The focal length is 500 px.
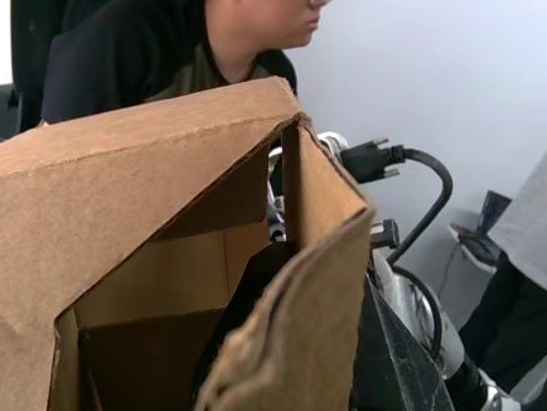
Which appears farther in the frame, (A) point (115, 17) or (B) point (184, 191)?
(A) point (115, 17)

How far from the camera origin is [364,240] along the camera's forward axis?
0.063m

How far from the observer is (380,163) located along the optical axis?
0.269 metres

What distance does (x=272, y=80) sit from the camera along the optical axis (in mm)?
104

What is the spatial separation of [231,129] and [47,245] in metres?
0.028

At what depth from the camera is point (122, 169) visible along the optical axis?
63mm

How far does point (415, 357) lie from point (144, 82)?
85.3 centimetres

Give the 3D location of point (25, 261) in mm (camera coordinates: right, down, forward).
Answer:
(-31, 7, 60)

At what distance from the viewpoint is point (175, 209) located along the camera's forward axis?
6.0cm

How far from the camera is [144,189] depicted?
62 mm

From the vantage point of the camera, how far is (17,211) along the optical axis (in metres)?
0.063

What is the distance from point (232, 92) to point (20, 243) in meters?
0.050

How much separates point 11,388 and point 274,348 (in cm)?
3.1

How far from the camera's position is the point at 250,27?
2.850ft

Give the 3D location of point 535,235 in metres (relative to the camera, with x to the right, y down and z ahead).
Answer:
(0.538, 0.061, 1.041)

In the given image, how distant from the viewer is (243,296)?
0.064 metres

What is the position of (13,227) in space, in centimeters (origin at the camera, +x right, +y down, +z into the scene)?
(-3.4, 0.3, 6.2)

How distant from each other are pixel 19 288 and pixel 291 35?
0.879m

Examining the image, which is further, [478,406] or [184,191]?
[478,406]

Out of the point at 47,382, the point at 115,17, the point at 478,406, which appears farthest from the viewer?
the point at 115,17

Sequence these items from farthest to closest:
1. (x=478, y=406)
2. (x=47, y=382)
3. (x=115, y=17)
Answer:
(x=115, y=17)
(x=478, y=406)
(x=47, y=382)

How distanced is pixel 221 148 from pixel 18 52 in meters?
1.109
